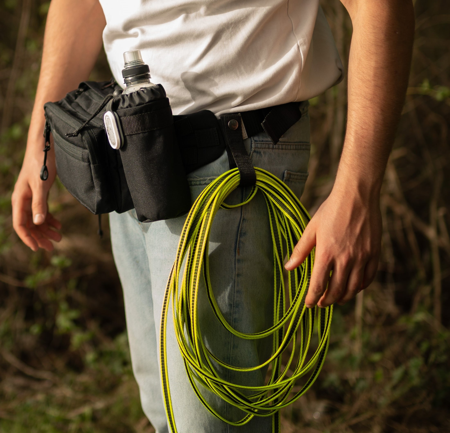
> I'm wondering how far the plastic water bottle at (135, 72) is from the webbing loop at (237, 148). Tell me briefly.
Close to 18.1 cm.
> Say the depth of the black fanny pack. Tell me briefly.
Somewhere near 85.8 cm.
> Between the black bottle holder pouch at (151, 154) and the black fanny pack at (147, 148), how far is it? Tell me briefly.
About 1.0 cm.
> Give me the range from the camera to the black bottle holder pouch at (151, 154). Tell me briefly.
86.0 cm from the camera.
